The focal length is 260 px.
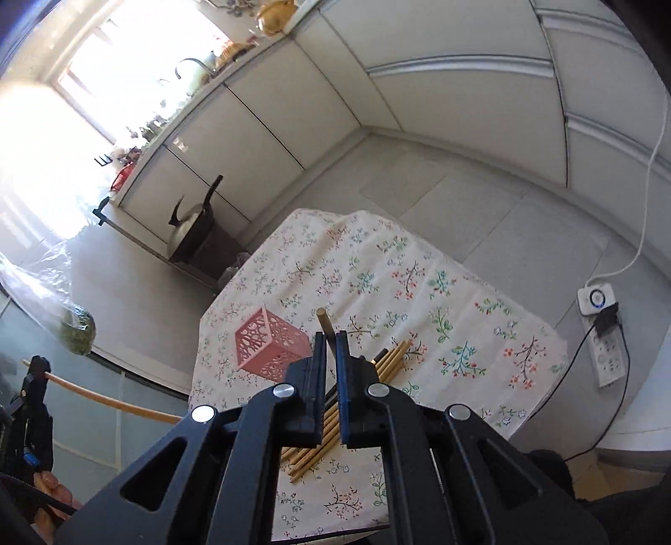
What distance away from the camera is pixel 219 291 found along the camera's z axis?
3.570 ft

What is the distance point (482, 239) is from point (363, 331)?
46.4cm

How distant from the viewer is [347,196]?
1.095 m

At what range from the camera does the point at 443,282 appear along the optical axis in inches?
12.75

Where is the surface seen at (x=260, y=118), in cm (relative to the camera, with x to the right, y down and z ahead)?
(-34.2, -76.3, 104.3)

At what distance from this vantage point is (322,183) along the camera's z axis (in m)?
1.302

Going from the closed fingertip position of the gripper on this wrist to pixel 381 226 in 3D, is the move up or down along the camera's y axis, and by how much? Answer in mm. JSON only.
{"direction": "up", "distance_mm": 130}

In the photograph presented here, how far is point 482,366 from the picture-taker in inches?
9.42

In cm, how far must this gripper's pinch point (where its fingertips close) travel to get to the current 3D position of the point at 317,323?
29.9

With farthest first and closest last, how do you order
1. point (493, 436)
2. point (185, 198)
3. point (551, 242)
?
point (185, 198) > point (551, 242) > point (493, 436)

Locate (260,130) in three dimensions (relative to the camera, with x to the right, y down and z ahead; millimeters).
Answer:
(-344, -716, 1079)

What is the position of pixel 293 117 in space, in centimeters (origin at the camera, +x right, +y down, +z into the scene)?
(-18.7, -79.4, 110.0)

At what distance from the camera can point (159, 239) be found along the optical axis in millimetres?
1159

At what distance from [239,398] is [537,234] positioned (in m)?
0.784

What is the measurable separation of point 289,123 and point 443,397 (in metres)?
1.291

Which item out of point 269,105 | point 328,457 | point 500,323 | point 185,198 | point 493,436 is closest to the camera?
point 493,436

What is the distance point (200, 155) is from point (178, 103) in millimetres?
723

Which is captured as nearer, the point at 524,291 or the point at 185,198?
the point at 524,291

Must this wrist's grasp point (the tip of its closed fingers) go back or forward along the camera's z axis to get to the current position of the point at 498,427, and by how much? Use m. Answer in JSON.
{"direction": "forward", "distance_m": 0.063}

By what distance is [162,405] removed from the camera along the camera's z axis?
1.602 feet

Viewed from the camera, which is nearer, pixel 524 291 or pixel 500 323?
pixel 500 323

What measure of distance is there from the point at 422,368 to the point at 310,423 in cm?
25.6

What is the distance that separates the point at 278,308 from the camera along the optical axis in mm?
504

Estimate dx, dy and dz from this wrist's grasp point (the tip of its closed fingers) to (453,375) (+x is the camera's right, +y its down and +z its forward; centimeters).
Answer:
(13.8, 7.4, 12.6)

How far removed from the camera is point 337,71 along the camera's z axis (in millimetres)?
892

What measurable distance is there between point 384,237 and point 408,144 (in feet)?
2.832
